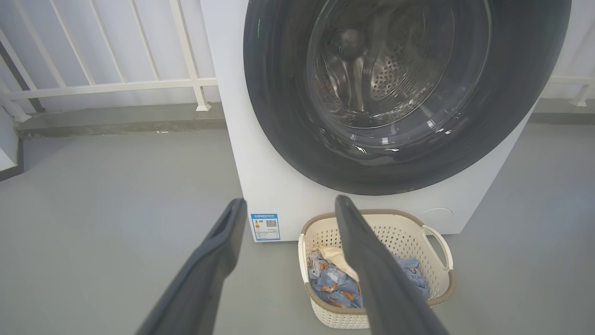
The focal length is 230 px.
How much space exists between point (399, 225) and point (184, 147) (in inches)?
37.84

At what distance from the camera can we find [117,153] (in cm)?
105.2

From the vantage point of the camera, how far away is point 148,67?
1.078m

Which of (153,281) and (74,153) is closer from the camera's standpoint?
(153,281)

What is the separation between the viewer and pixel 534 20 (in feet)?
0.972

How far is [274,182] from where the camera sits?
1.666 feet

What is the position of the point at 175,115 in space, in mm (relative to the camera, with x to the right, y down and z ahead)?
(-613, -248, 1185)

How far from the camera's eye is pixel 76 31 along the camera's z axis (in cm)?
95.2

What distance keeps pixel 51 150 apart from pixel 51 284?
2.953 ft

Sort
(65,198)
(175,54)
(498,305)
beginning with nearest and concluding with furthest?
1. (498,305)
2. (65,198)
3. (175,54)

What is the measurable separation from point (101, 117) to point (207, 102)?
54.5cm

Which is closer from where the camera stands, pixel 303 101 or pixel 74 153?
pixel 303 101

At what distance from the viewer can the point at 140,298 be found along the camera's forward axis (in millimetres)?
527

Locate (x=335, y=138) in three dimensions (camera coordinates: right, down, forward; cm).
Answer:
(7.7, -4.7, 43.4)

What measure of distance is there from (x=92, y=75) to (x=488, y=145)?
1.528m

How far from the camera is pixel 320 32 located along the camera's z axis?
0.347 meters

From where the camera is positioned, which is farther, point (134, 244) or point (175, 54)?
point (175, 54)

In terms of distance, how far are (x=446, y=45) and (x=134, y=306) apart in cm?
83.2

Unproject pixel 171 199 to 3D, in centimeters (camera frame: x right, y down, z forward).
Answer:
(-42.9, 12.5, 80.1)

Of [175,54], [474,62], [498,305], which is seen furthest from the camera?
[175,54]

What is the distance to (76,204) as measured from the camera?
78.5 cm

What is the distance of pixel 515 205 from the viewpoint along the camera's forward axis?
0.726m

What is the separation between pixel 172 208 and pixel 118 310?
31.8cm
